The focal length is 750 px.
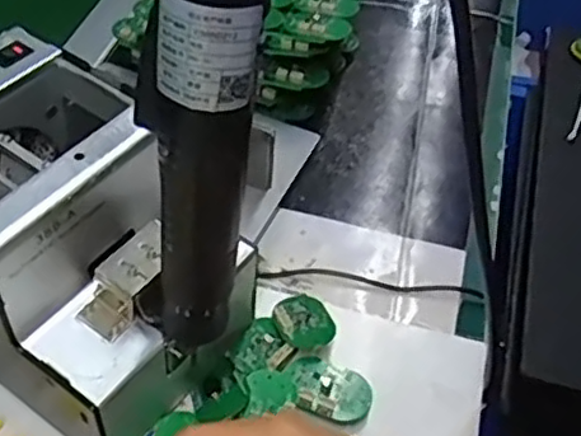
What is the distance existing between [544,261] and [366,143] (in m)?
0.19

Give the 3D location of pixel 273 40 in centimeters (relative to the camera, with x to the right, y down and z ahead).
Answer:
(-1.3, -13.8, 58.2)

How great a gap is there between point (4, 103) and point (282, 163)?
0.21m

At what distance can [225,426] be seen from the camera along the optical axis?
0.33 meters

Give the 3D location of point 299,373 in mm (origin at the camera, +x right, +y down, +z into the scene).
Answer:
(5, 92, 447)

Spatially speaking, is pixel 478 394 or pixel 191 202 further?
pixel 478 394

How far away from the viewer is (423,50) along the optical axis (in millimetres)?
678

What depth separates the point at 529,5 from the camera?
1213 mm

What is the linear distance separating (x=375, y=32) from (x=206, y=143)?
16.90 inches

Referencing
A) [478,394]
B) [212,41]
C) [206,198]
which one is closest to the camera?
[212,41]

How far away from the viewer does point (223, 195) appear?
31.5 cm

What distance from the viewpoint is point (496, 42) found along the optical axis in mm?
693

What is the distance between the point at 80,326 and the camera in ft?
1.25

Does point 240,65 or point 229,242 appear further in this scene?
point 229,242

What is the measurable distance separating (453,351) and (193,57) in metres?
0.29

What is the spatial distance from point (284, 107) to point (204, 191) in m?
0.30

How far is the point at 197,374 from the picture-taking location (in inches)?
17.81

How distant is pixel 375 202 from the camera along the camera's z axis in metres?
0.56

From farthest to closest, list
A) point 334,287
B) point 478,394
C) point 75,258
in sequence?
point 334,287 → point 478,394 → point 75,258

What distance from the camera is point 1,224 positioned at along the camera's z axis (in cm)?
34.0

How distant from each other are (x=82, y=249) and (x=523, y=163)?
0.54 meters

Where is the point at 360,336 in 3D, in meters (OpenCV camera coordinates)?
(0.044, 0.075, 0.478)

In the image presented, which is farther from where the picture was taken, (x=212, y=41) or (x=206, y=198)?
(x=206, y=198)
